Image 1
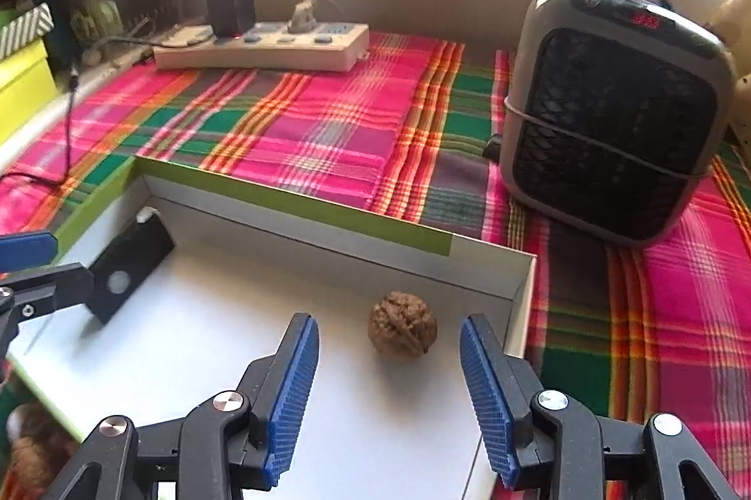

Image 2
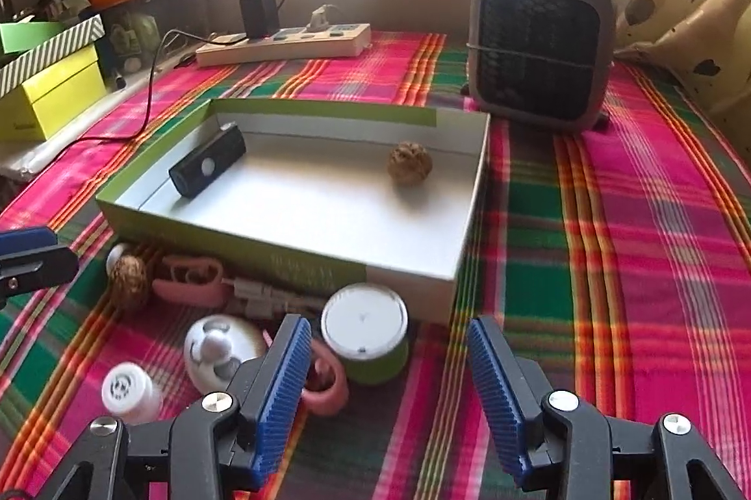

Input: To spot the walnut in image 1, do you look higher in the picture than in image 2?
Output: no
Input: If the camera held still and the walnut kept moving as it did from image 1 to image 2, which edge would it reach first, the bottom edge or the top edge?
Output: the top edge
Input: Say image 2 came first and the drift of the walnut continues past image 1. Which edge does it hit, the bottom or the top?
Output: the bottom
